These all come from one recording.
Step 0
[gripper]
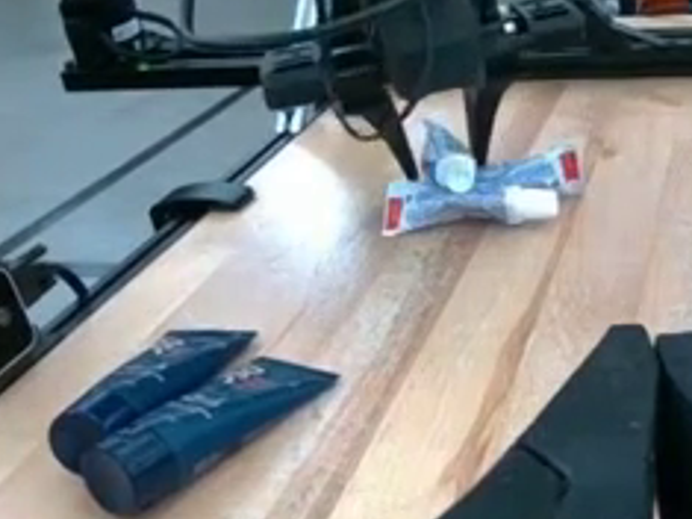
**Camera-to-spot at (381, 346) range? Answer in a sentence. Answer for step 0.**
The spot at (381, 346) appears at a camera distance of 0.450 m.

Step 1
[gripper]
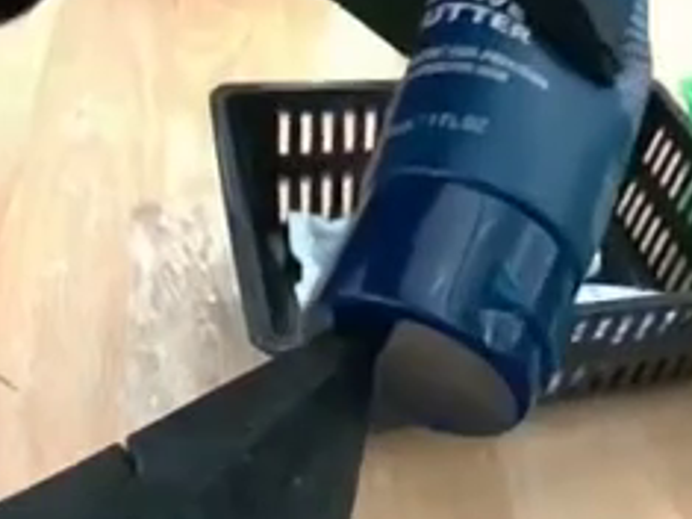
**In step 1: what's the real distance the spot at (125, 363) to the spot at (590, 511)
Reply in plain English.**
Straight-line distance, the spot at (125, 363) to the spot at (590, 511): 0.137 m.

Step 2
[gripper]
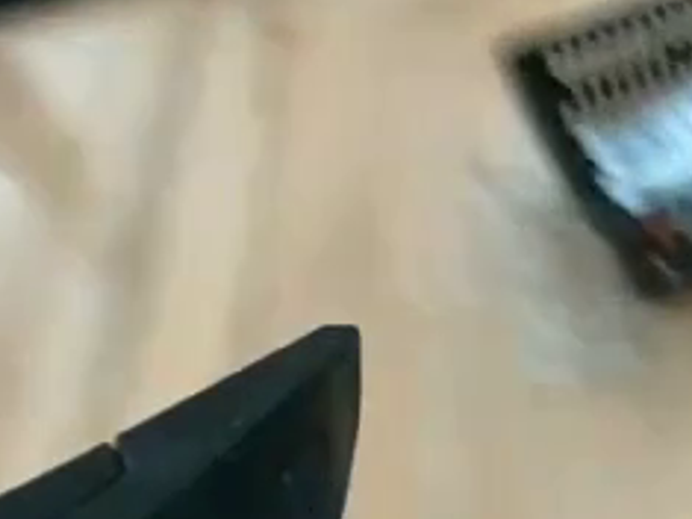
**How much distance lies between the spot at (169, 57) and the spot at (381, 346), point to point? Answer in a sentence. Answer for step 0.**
Taking depth into account, the spot at (169, 57) and the spot at (381, 346) are 0.529 m apart.

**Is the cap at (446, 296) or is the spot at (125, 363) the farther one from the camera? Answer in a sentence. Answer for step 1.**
Ranking the cap at (446, 296) and the spot at (125, 363) by depth, the farther comes out as the spot at (125, 363).

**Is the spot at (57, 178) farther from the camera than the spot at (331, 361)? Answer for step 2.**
yes

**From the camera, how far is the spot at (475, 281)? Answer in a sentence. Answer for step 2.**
Relative to the camera, the spot at (475, 281) sits at a depth of 0.340 m.

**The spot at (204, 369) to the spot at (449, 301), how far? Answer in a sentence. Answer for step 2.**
Going straight from the spot at (204, 369) to the spot at (449, 301) covers 0.090 m.

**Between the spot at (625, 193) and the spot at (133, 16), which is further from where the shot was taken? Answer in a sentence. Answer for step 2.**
Between the spot at (133, 16) and the spot at (625, 193), the greater distance from the camera belongs to the spot at (133, 16).

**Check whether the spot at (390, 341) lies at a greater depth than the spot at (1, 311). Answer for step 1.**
no

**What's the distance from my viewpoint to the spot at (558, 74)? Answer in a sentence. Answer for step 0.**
The camera's distance to the spot at (558, 74) comes out to 0.750 m.

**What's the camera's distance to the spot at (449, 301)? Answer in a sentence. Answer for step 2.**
Relative to the camera, the spot at (449, 301) sits at a depth of 0.338 m.

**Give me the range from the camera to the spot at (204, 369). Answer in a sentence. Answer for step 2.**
The camera depth at the spot at (204, 369) is 0.357 m.

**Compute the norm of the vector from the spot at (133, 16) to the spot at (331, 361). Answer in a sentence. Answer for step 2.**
Taking depth into account, the spot at (133, 16) and the spot at (331, 361) are 0.554 m apart.

